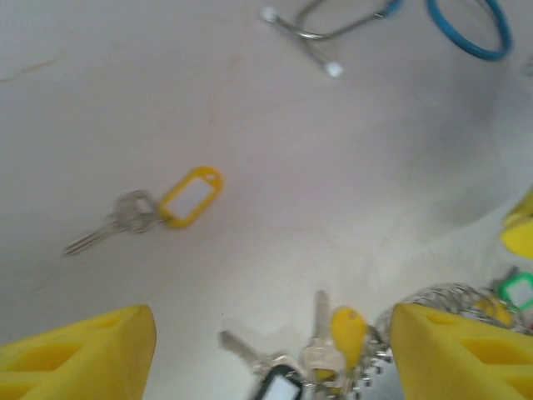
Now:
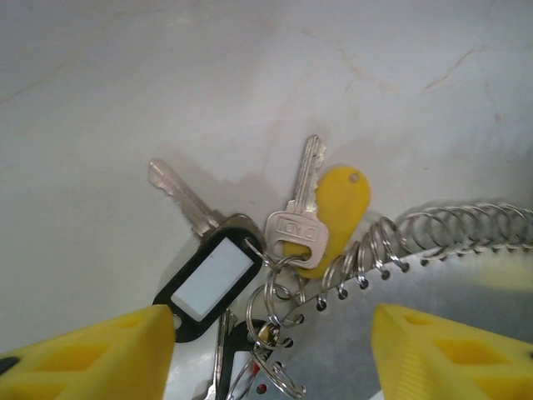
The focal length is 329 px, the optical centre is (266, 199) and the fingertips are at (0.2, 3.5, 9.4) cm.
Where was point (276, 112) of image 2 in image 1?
[293, 282]
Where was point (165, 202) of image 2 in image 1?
[232, 358]
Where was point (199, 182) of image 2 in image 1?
[252, 339]
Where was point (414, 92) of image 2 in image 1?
[374, 249]
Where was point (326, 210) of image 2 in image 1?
[339, 341]
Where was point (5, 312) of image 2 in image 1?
out of view
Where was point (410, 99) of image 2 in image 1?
[373, 255]
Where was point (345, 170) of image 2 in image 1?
[345, 311]
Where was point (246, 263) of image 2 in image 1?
[293, 391]
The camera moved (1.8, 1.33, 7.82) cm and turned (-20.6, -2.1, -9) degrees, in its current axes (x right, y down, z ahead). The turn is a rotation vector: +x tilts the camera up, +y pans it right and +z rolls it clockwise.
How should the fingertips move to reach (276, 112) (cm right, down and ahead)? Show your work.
Match in image 1: (293, 282)
Lens distortion: small
With the camera's turn undone = (293, 282) rotated by (20.6, 2.1, 9) degrees = (301, 166)
Disparity in y = 166 − 112 = 54 px
Pixels from centre = 166 − 199 = -33 px
Depth = (focal length × move down − pixels from centre × move ahead) ÷ disparity = (329 × 1.33 − (-33) × 7.82) ÷ 54 = (437.57 − (-258.06)) ÷ 54 = 695.63 ÷ 54 = 12.9 cm
Right of the camera = (x − centre x) × depth ÷ focal length = (276 − 266) × 12.9 ÷ 329 = 0.4 cm
Down from the camera = (y − centre y) × depth ÷ focal length = (112 − 199) × 12.9 ÷ 329 = -3.4 cm
Offset = (right, down, depth) − fingertips = (0.4, -3.4, 12.9) − (0.2, 3.5, 9.4) = (0.2, -6.9, 3.5) cm
Between the fingers? no
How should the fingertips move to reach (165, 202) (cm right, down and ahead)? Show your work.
Match in image 1: (232, 358)
Lens distortion: small
With the camera's turn undone = (232, 358) rotated by (20.6, 2.1, 9) degrees = (234, 224)
Disparity in x = 234 − 165 = 69 px
Pixels from centre = 234 − 266 = -32 px
Depth = (focal length × move right − pixels from centre × move ahead) ÷ disparity = (329 × 1.8 − (-32) × 7.82) ÷ 69 = (592.2 − (-250.24)) ÷ 69 = 842.44 ÷ 69 = 12.2 cm
Right of the camera = (x − centre x) × depth ÷ focal length = (165 − 266) × 12.2 ÷ 329 = -3.7 cm
Down from the camera = (y − centre y) × depth ÷ focal length = (202 − 199) × 12.2 ÷ 329 = 0.1 cm
Offset = (right, down, depth) − fingertips = (-3.7, 0.1, 12.2) − (0.2, 3.5, 9.4) = (-3.9, -3.4, 2.8) cm
Between the fingers? no
